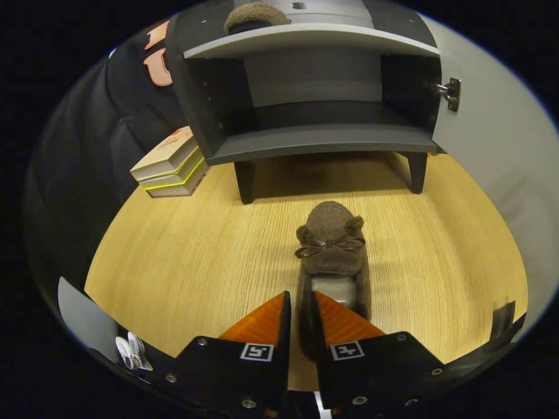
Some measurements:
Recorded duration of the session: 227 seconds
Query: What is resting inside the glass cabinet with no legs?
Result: The cabinet is not made of glass and stands on dark legs.
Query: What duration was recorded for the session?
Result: 227 seconds
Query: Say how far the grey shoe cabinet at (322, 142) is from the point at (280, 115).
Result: Roughly 152 millimetres in a straight line.
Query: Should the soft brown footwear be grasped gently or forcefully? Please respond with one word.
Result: Gently
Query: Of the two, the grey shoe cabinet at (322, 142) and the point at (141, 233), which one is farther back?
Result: That would be the point at (141, 233).
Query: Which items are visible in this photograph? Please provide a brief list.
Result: Cabinet, brown slipper, stacked boxes or books, gripper
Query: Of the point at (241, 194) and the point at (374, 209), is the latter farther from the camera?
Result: no
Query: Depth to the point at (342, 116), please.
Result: 274 millimetres, roughly.
